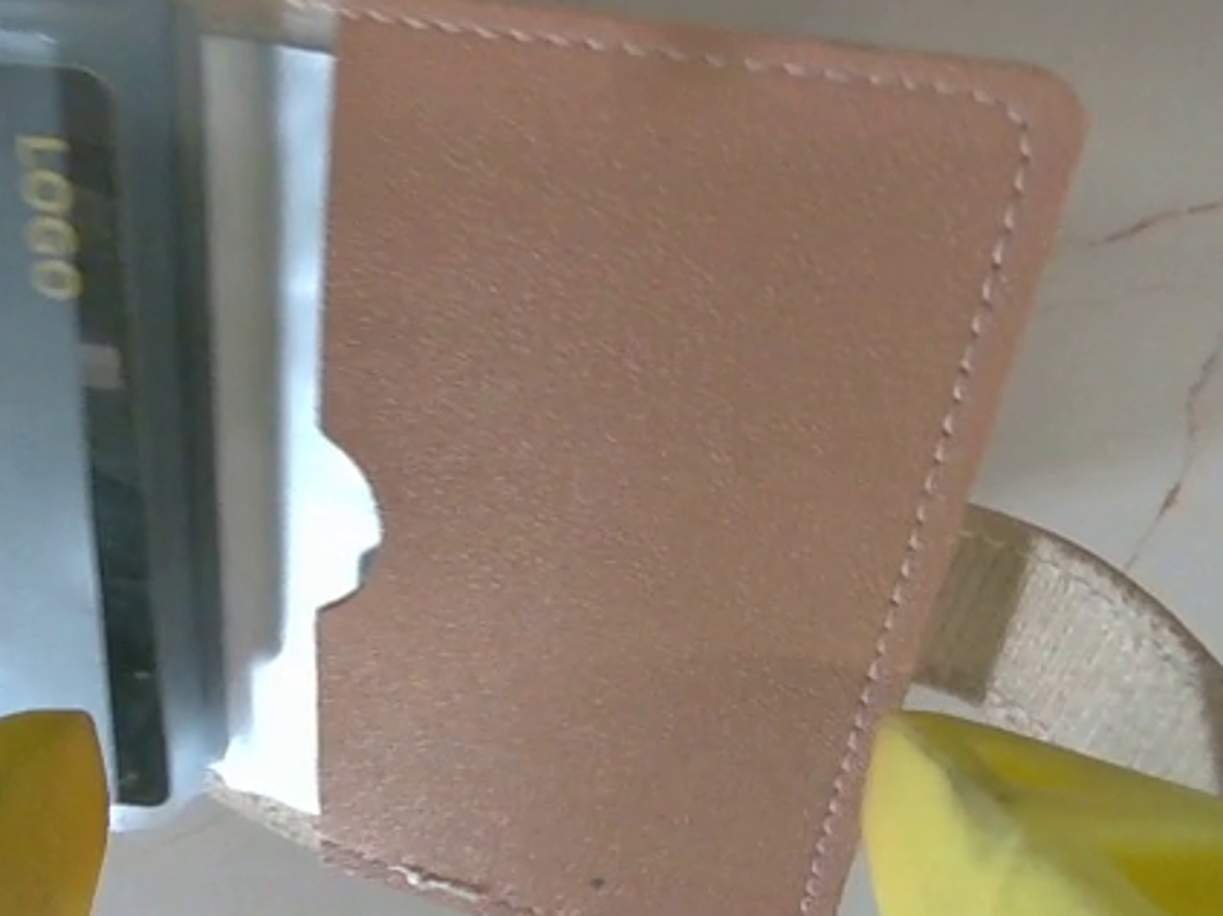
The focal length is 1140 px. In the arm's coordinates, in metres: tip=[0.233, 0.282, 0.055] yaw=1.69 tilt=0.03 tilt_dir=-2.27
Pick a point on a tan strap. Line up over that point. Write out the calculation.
Tan strap: at (1085, 668)
Spot straight below the gripper: (491, 619)
Gap right in the image ≈ 0.061 m
Gap up in the image ≈ -0.008 m
Image right, in the arm's axes = (cos(yaw), sin(yaw)) = (cos(1.69), sin(1.69)) = (-0.119, 0.993)
Image up, in the arm's axes = (-sin(yaw), cos(yaw)) = (-0.993, -0.119)
Move = gap right * image right + gap up * image up = 0.061 * (-0.119, 0.993) + (-0.008) * (-0.993, -0.119) = (0.001, 0.062) m
Goal = tip + move = (0.233, 0.282) + (0.001, 0.062) = (0.234, 0.344) m
Distance to move = sqrt(0.001^2 + 0.062^2) = 0.062 m
Already lined up (within 0.02 m)? 0.062 >= 0.02, so no
